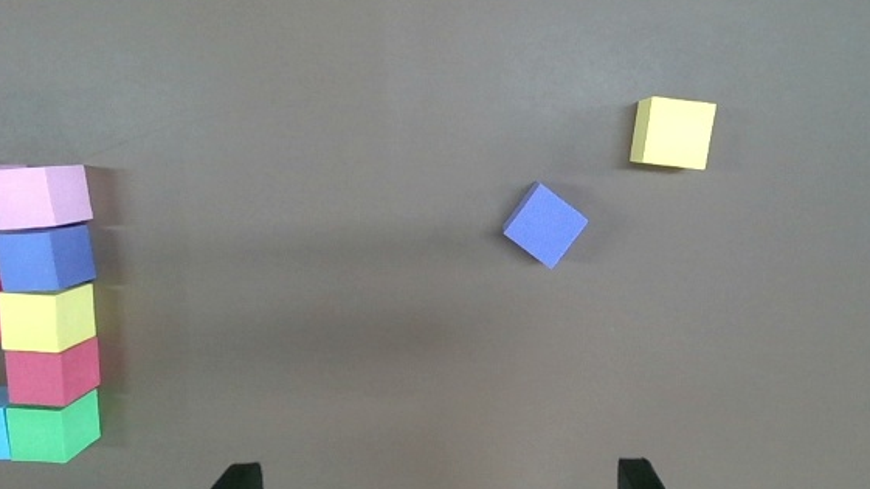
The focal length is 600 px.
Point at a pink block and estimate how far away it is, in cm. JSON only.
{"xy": [51, 381], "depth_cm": 62.6}
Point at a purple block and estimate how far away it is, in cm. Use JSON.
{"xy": [545, 225], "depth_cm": 58.1}
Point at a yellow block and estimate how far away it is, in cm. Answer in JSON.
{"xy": [672, 134], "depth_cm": 56.1}
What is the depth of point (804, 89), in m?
0.606
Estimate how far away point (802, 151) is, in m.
0.617
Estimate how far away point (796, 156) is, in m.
0.619
